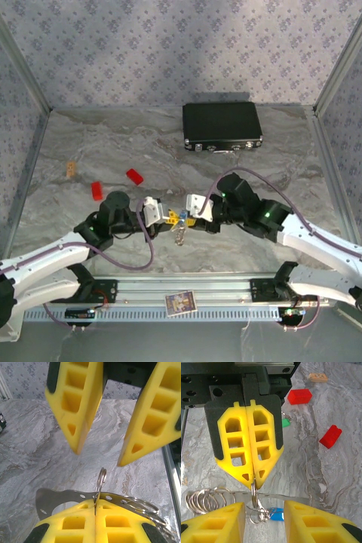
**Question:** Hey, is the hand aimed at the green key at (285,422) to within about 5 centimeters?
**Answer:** nope

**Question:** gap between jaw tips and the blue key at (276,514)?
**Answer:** 19.5 centimeters

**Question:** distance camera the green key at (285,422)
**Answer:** 38.0 centimeters

